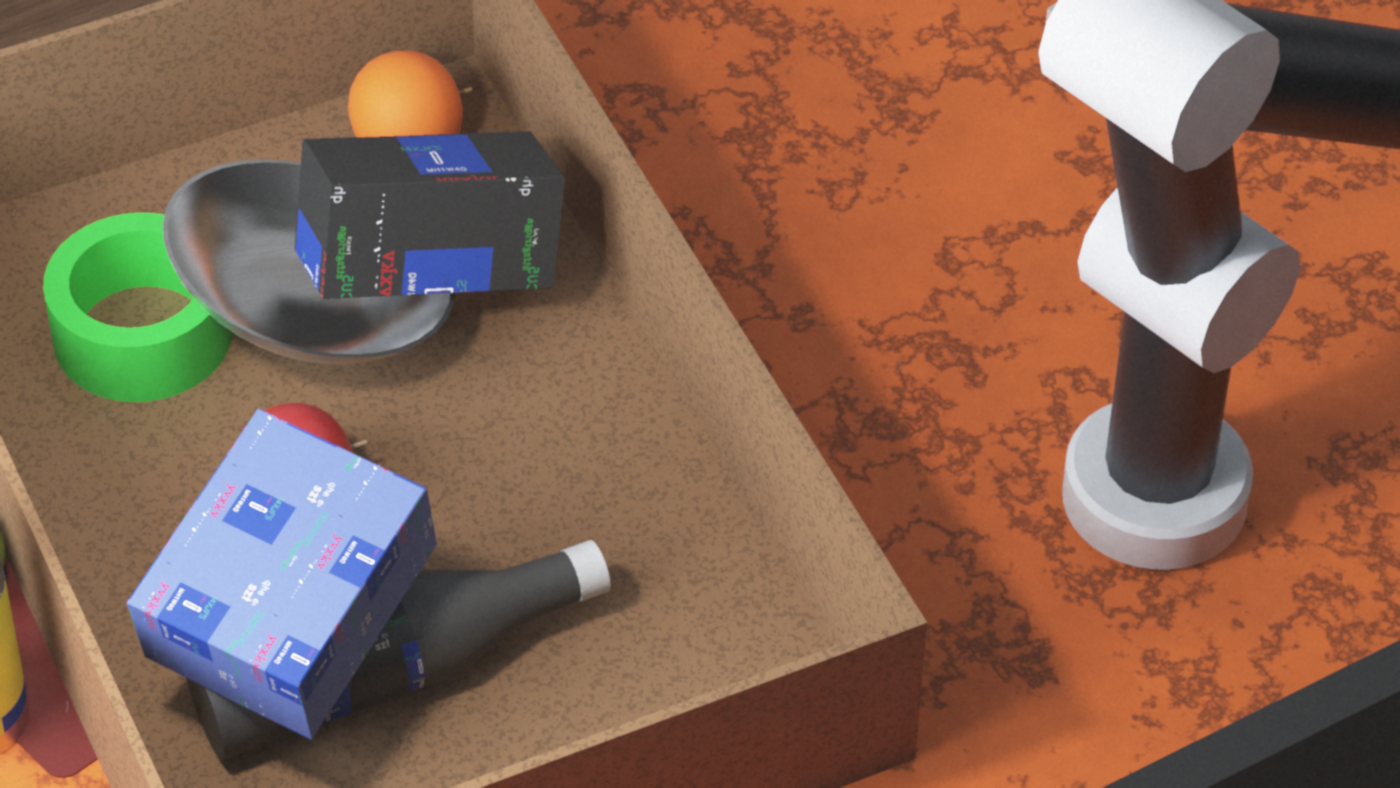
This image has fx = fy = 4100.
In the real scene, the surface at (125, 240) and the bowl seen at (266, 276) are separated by 0.09 m, point to point.
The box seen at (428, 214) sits 2.31 m from the camera.
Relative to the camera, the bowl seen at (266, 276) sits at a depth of 2.37 m.
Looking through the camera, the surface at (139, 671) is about 2.24 m away.
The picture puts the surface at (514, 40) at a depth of 2.46 m.
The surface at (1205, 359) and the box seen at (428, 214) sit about 0.46 m from each other.
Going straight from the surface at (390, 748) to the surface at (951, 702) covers 0.31 m.
